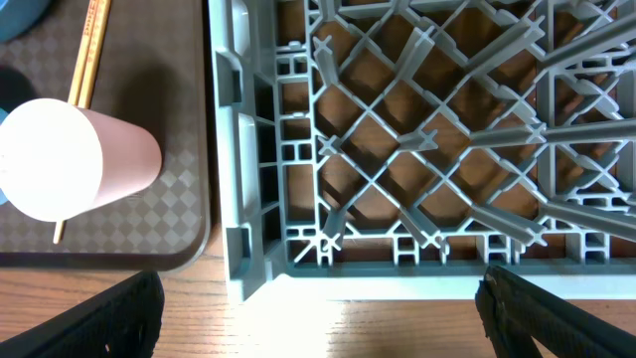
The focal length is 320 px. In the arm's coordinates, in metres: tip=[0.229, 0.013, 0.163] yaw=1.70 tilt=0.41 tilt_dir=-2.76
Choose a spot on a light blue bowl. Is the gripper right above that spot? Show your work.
Light blue bowl: pixel (21, 16)
Where the gripper would land: (337, 219)
Offset right in the image: about -0.257 m
Offset up in the image: about 0.158 m
Image right, in the arm's axes = (cos(yaw), sin(yaw)) = (cos(1.70), sin(1.70)) = (-0.129, 0.992)
Image up, in the arm's axes = (-sin(yaw), cos(yaw)) = (-0.992, -0.129)
Move = offset right * image right + offset up * image up = -0.257 * (-0.129, 0.992) + 0.158 * (-0.992, -0.129) = (-0.124, -0.275) m
Target = tip + move = (0.229, 0.013) + (-0.124, -0.275) = (0.105, -0.262) m
Length of the move = sqrt((-0.124)^2 + (-0.275)^2) = 0.302 m
Lined up (within 0.02 m)? 0.302 >= 0.02, so no
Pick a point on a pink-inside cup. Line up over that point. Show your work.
Pink-inside cup: pixel (80, 158)
Where the gripper would land: (337, 219)
Offset right in the image: about -0.155 m
Offset up in the image: about 0.041 m
Image right, in the arm's axes = (cos(yaw), sin(yaw)) = (cos(1.70), sin(1.70)) = (-0.129, 0.992)
Image up, in the arm's axes = (-sin(yaw), cos(yaw)) = (-0.992, -0.129)
Move = offset right * image right + offset up * image up = -0.155 * (-0.129, 0.992) + 0.041 * (-0.992, -0.129) = (-0.021, -0.159) m
Target = tip + move = (0.229, 0.013) + (-0.021, -0.159) = (0.208, -0.146) m
Length of the move = sqrt((-0.021)^2 + (-0.159)^2) = 0.160 m
Lined up before moving (within 0.02 m)? 0.160 >= 0.02, so no
